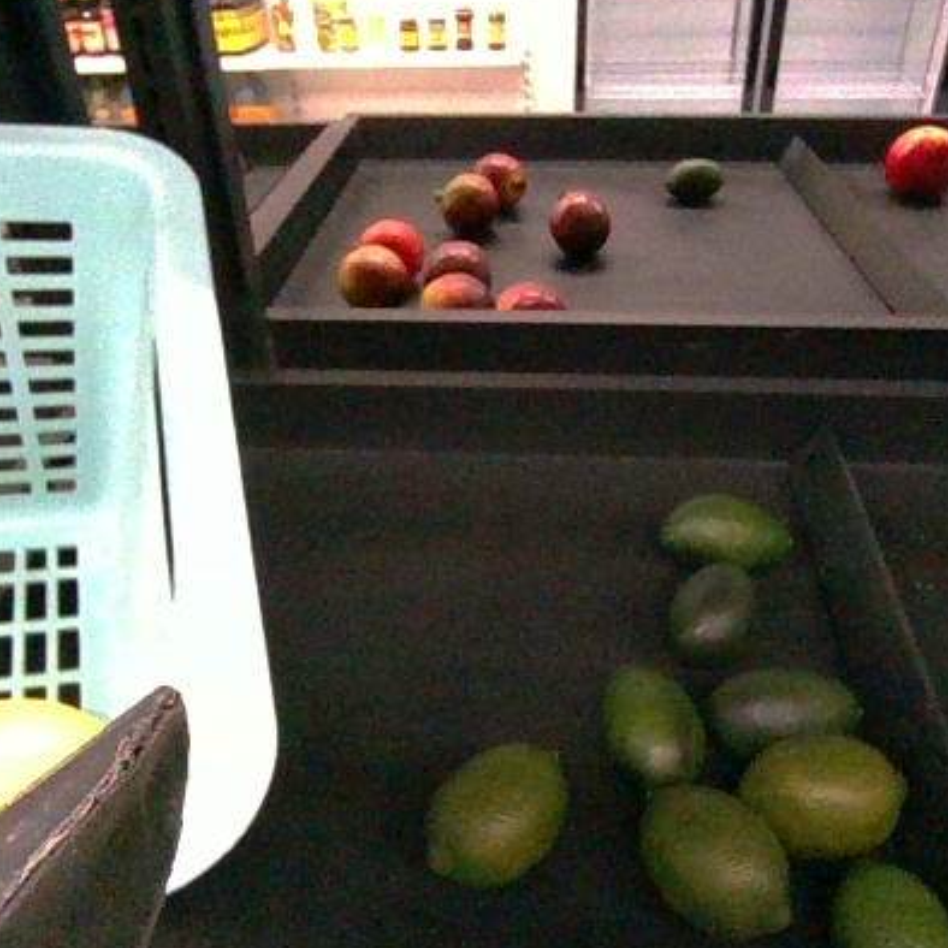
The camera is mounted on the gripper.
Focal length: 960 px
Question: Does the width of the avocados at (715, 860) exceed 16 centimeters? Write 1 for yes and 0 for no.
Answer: 0

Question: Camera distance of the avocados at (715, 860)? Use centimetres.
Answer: 47.5

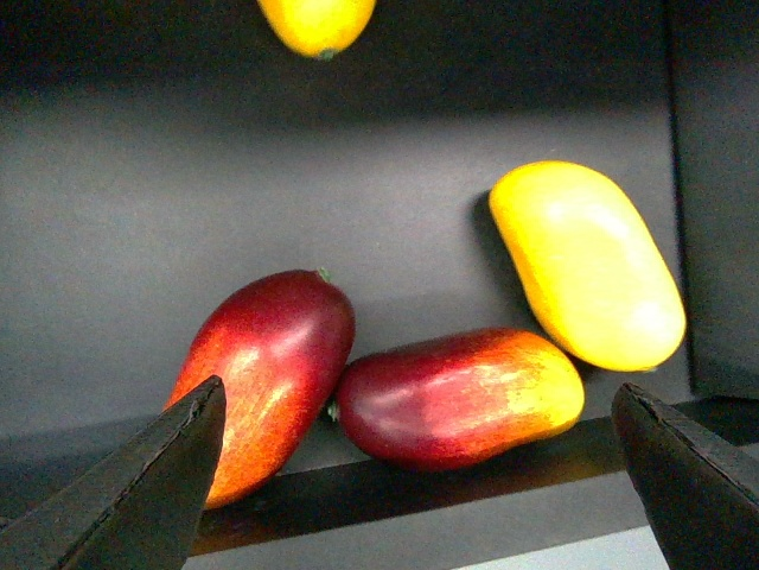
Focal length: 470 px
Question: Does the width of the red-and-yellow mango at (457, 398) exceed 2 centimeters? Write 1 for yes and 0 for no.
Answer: 1

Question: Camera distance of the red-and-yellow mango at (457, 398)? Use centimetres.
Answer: 20.6

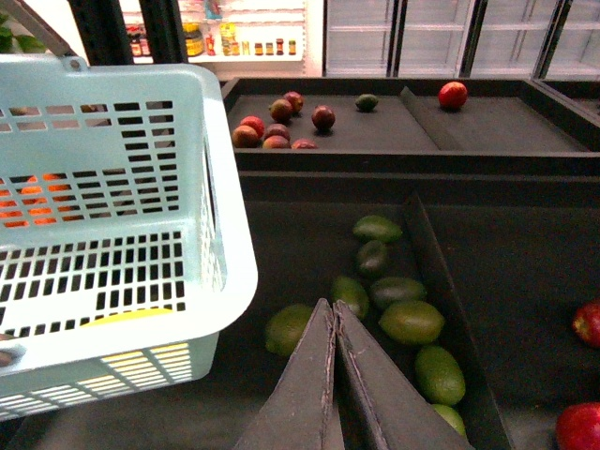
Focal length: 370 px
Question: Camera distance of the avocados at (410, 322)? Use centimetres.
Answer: 53.0

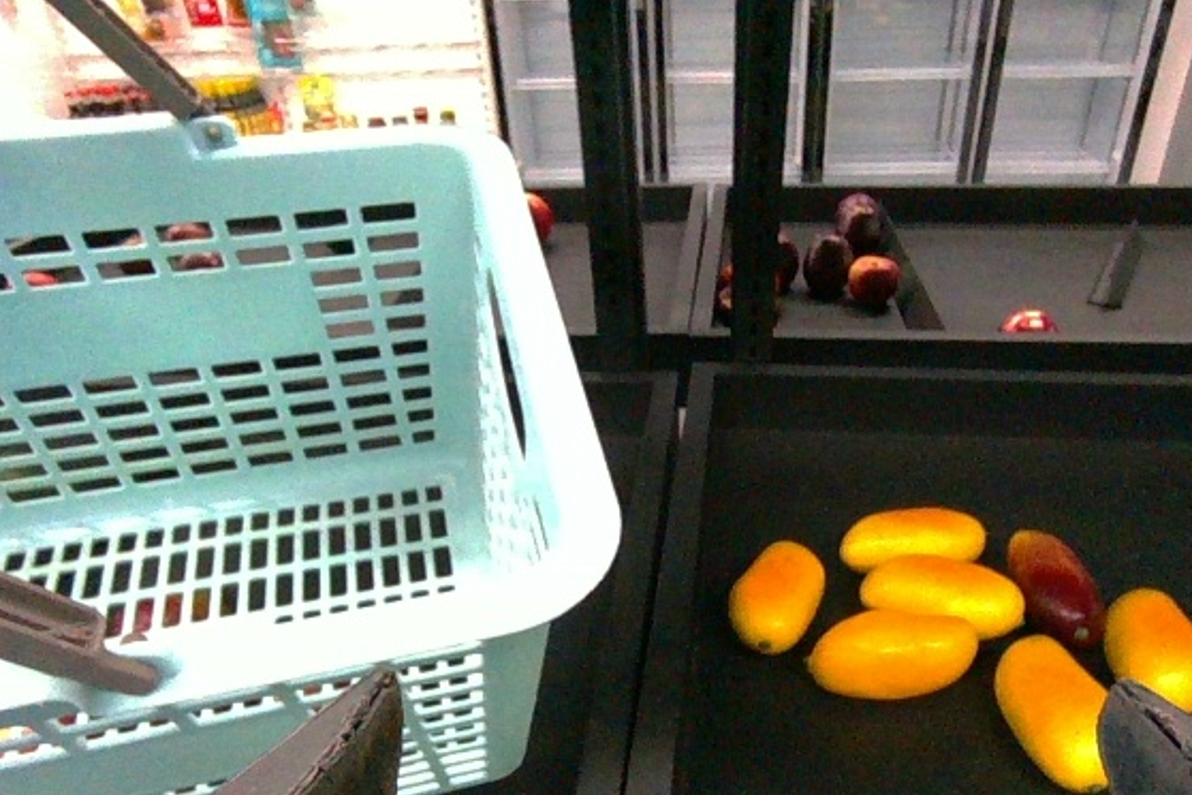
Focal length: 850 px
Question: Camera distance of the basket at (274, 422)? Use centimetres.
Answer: 45.3

